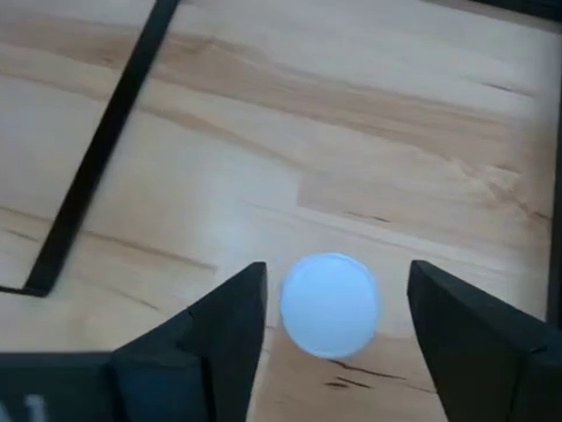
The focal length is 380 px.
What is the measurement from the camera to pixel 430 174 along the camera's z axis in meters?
0.17

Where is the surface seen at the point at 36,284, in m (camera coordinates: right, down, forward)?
(-0.102, 0.031, 0.165)

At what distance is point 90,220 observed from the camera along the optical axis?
6.81 inches

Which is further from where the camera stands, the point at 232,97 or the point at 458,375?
the point at 232,97

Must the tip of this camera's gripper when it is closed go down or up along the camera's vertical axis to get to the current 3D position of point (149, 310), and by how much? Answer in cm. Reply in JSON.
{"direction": "down", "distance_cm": 2.2}

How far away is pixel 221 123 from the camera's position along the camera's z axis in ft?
0.61

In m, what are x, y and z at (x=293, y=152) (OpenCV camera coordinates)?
(0.006, -0.027, 0.180)

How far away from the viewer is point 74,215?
174mm

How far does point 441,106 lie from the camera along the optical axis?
0.18 metres

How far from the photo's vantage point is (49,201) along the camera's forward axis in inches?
6.95

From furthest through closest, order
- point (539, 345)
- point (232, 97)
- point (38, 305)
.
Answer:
point (232, 97)
point (38, 305)
point (539, 345)

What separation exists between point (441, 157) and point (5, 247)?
200 millimetres

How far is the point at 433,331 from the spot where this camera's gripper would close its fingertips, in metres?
0.03

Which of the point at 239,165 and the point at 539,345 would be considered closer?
the point at 539,345

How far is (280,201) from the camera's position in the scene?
0.566 ft

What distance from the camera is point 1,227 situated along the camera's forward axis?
0.17 m

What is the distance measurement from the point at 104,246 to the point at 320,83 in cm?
12.6

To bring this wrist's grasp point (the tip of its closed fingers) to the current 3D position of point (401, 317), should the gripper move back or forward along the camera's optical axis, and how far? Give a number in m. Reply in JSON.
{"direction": "forward", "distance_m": 0.047}

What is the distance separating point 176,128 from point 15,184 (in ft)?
0.25

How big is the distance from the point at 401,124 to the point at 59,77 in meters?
0.17

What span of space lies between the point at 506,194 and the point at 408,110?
0.06 m

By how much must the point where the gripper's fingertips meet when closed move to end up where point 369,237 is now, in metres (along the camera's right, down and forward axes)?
(0.022, -0.007, 0.058)

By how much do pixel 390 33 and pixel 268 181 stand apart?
0.10 metres

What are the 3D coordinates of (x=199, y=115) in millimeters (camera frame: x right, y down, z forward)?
(-39, -46, 188)

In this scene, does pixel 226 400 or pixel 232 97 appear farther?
pixel 232 97

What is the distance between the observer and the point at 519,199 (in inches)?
6.63

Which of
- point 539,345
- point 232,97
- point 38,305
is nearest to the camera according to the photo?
point 539,345
